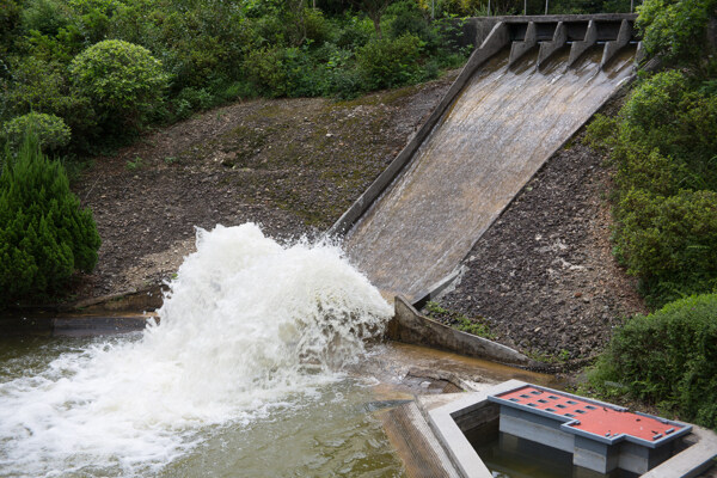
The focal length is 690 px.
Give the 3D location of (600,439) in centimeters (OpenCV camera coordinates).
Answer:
(173, 143, 495)

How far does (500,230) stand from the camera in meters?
9.30

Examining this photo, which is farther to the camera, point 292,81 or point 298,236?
point 292,81

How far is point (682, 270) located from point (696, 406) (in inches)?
88.6

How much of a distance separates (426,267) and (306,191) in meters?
3.22

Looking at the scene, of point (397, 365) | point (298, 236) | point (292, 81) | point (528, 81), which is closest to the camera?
point (397, 365)

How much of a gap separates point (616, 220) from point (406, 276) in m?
2.81

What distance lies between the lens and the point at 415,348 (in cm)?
823

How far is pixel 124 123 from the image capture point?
1393 centimetres

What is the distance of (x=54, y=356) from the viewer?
8.14 meters

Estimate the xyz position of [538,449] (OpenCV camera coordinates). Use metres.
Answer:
(1.45, 1.70, 5.56)

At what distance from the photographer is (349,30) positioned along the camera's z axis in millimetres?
17094

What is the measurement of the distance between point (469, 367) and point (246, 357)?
2397 mm

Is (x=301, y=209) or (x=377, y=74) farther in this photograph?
(x=377, y=74)

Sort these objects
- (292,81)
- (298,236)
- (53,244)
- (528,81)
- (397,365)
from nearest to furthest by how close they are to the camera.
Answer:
(397,365)
(53,244)
(298,236)
(528,81)
(292,81)

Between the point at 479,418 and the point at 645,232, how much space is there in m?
3.02

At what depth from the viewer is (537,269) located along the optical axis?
27.6 ft

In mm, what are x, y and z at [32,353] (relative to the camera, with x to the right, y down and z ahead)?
(-3910, 1370, 8297)

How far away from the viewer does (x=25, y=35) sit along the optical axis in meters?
16.2

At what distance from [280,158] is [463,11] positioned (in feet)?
23.6

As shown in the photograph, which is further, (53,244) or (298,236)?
(298,236)

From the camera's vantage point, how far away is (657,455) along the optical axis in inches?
195

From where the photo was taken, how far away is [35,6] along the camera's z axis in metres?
16.6
